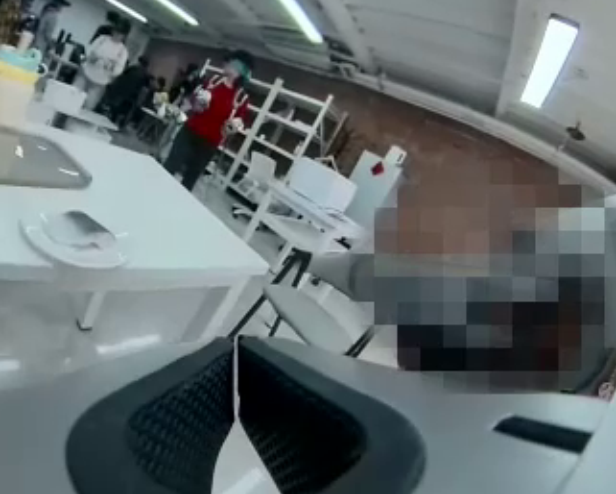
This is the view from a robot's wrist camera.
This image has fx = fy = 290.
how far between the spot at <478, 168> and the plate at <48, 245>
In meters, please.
Close to 4.26 meters.
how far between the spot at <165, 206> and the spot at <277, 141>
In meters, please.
Close to 3.77 meters.
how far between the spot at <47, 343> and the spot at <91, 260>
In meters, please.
Close to 0.96 meters.
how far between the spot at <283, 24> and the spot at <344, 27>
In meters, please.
Close to 1.33 meters.
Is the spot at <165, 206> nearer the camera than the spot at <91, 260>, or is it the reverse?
the spot at <91, 260>
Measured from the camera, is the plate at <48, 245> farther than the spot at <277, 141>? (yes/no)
no
